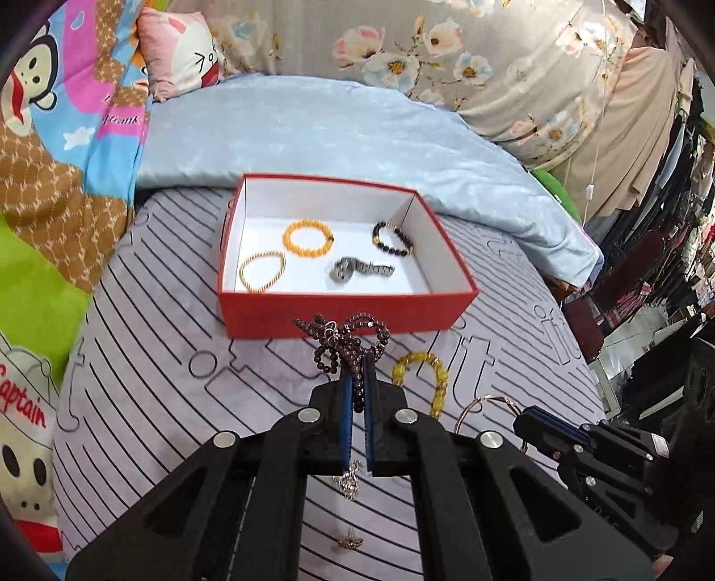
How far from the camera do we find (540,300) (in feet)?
1.25

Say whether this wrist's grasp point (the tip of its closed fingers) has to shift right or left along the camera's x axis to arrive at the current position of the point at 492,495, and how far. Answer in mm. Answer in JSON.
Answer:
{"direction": "right", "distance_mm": 34}

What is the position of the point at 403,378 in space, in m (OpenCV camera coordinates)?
(0.041, 0.080, 0.238)

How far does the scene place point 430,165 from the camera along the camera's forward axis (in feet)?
1.73

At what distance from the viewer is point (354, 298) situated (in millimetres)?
208

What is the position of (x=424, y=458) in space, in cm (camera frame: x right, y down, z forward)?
(1.7, 4.3, 6.0)

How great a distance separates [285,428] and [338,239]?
292mm

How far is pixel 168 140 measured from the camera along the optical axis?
353mm

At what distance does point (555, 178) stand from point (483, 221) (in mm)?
1019

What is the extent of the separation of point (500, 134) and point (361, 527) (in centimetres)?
140.3

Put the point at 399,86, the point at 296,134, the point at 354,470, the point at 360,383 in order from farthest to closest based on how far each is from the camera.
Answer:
the point at 399,86, the point at 296,134, the point at 354,470, the point at 360,383

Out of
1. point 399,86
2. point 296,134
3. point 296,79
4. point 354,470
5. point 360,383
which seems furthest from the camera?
point 399,86

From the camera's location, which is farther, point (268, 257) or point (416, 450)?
point (268, 257)

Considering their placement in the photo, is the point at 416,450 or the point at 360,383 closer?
the point at 416,450

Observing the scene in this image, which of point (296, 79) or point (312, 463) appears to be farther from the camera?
point (296, 79)

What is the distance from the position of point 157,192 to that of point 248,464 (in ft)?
1.40

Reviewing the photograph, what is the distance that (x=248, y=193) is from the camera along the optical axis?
1.006 feet

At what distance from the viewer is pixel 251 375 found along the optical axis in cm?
20.9

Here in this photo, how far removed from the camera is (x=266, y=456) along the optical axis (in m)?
0.06

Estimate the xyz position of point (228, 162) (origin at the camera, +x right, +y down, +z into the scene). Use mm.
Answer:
(-190, -188, 341)

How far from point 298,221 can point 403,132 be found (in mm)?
507

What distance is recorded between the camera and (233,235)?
0.25 meters

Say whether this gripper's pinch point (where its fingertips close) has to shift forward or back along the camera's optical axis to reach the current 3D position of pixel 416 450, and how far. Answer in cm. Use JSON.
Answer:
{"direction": "back", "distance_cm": 6.4}

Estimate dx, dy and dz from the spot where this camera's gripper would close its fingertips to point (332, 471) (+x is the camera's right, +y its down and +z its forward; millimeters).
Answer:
(-7, 15, -67)

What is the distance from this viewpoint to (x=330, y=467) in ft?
0.21

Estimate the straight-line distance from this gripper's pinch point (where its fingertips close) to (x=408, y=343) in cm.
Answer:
14.9

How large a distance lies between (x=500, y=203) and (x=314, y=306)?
517mm
